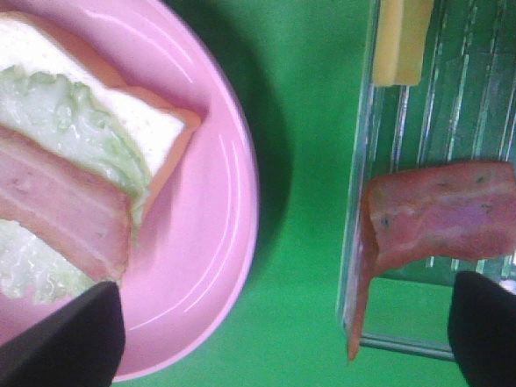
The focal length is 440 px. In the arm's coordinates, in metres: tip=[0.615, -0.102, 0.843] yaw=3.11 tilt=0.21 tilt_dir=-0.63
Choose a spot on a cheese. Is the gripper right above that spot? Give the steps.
Cheese: at (403, 39)
Going straight down, the gripper lands at: (310, 215)
Gap right in the picture ≈ 0.029 m
Gap up in the picture ≈ 0.071 m
Picture right, in the arm's axes = (cos(yaw), sin(yaw)) = (cos(3.11), sin(3.11)) = (-1.000, 0.032)
Picture up, in the arm's axes = (-sin(yaw), cos(yaw)) = (-0.032, -1.000)
Move = gap right · picture right + gap up · picture up = 0.029 · (-1.000, 0.032) + 0.071 · (-0.032, -1.000) = (-0.031, -0.070) m
New position = tip + move = (0.615, -0.102) + (-0.031, -0.070) = (0.584, -0.172) m
Length of the move = √((-0.031)² + (-0.070)²) = 0.077 m
Lined up (within 0.02 m)? 0.077 ≥ 0.02, so no
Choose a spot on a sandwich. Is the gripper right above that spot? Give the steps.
Sandwich: at (71, 175)
Going straight down, the gripper lands at: (310, 215)
Gap right in the picture ≈ -0.103 m
Gap up in the picture ≈ 0.020 m
Picture right, in the arm's axes = (cos(yaw), sin(yaw)) = (cos(3.11), sin(3.11)) = (-1.000, 0.032)
Picture up, in the arm's axes = (-sin(yaw), cos(yaw)) = (-0.032, -1.000)
Move = gap right · picture right + gap up · picture up = -0.103 · (-1.000, 0.032) + 0.020 · (-0.032, -1.000) = (0.102, -0.023) m
New position = tip + move = (0.615, -0.102) + (0.102, -0.023) = (0.717, -0.125) m
Length of the move = √(0.102² + (-0.023)²) = 0.105 m
Lined up (within 0.02 m)? 0.105 ≥ 0.02, so no
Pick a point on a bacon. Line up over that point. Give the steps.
Bacon: at (443, 220)
Going straight down, the gripper lands at: (310, 215)
Gap right in the picture ≈ 0.059 m
Gap up in the picture ≈ 0.003 m
Picture right, in the arm's axes = (cos(yaw), sin(yaw)) = (cos(3.11), sin(3.11)) = (-1.000, 0.032)
Picture up, in the arm's axes = (-sin(yaw), cos(yaw)) = (-0.032, -1.000)
Move = gap right · picture right + gap up · picture up = 0.059 · (-1.000, 0.032) + 0.003 · (-0.032, -1.000) = (-0.059, -0.001) m
New position = tip + move = (0.615, -0.102) + (-0.059, -0.001) = (0.556, -0.103) m
Length of the move = √((-0.059)² + (-0.001)²) = 0.059 m
Lined up before moving (within 0.02 m)? 0.059 ≥ 0.02, so no
